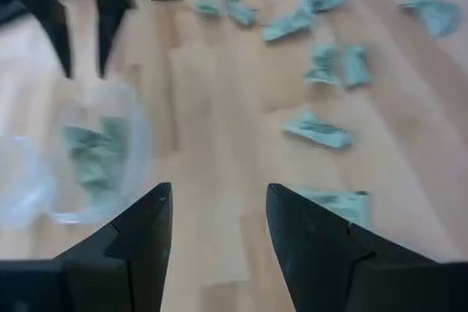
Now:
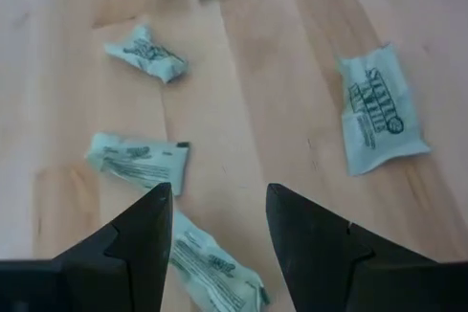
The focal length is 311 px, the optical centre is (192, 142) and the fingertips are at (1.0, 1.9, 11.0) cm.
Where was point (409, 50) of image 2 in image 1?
out of view
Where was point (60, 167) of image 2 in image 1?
[260, 213]
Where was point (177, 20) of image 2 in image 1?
[333, 106]
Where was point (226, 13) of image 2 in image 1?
[372, 100]
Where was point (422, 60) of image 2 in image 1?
out of view
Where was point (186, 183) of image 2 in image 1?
[371, 220]
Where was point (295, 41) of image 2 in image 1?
[436, 118]
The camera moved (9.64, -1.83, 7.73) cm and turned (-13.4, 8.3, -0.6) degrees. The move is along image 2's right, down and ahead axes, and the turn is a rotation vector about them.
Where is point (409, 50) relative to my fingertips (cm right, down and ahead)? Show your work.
In image 1: out of view, so can't triangulate
Depth by eye ≈ 15.8 cm
Right of the camera ≈ 11.2 cm
Down from the camera ≈ -4.8 cm
From the fingertips = (right, down, depth) − fingertips = (11.2, -4.8, 15.8) − (1.0, 1.9, 11.0) = (10.2, -6.7, 4.8) cm
Would closing now pinch that exact spot? no
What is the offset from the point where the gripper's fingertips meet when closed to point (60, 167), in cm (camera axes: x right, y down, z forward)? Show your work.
In image 1: (260, 213)
Lens distortion: small
With the camera's turn undone = (260, 213) rotated by (13.4, -8.3, 0.6) degrees = (212, 139)
Parallax in x = 212 − 60 = 152 px
Pixels from centre = 212 − 192 = 20 px
Depth = (focal length × move right − pixels from centre × move ahead) ÷ parallax = (311 × 9.64 − 20 × 7.73) ÷ 152 = (2998.04 − 154.6) ÷ 152 = 2843.44 ÷ 152 = 18.7 cm
Right of the camera = (x − centre x) × depth ÷ focal length = (60 − 192) × 18.7 ÷ 311 = -7.9 cm
Down from the camera = (y − centre y) × depth ÷ focal length = (167 − 142) × 18.7 ÷ 311 = 1.5 cm
From the fingertips = (right, down, depth) − fingertips = (-7.9, 1.5, 18.7) − (1.0, 1.9, 11.0) = (-8.9, -0.4, 7.7) cm
Would closing now pinch that exact spot? no
